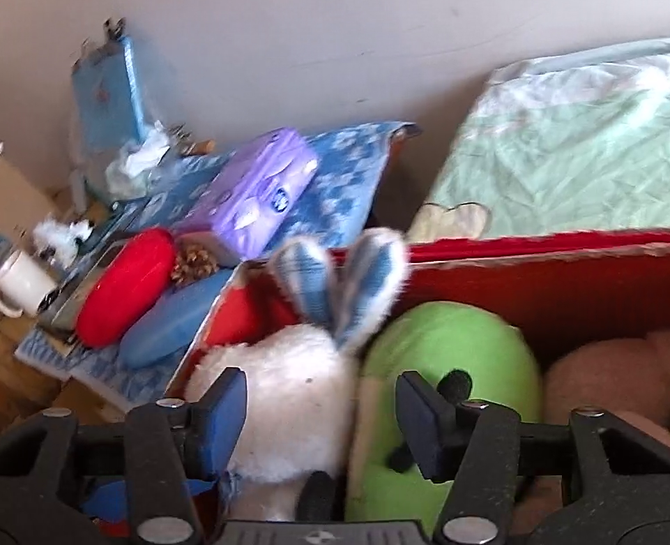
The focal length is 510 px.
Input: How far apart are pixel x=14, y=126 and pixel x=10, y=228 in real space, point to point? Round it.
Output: about 0.56 meters
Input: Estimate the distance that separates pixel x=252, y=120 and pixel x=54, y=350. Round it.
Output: about 0.47 meters
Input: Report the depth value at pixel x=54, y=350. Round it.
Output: about 0.63 meters
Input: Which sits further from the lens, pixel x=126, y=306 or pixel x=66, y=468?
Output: pixel x=126, y=306
